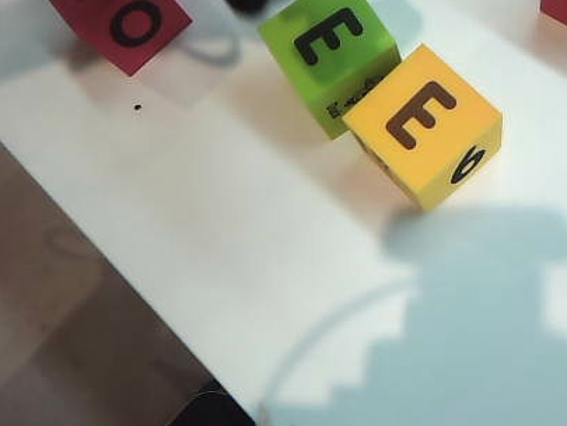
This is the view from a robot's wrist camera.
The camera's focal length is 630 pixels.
Q: Estimate depth: the surface at (464,66). (Unit: mm) No need to be exact.
A: From the lens, the surface at (464,66) is about 323mm away.
Q: Estimate depth: the surface at (286,147). (Unit: mm) No need to be exact.
A: From the lens, the surface at (286,147) is about 345mm away.
Q: Estimate depth: the surface at (472,177). (Unit: mm) No need to be exact.
A: From the lens, the surface at (472,177) is about 309mm away.
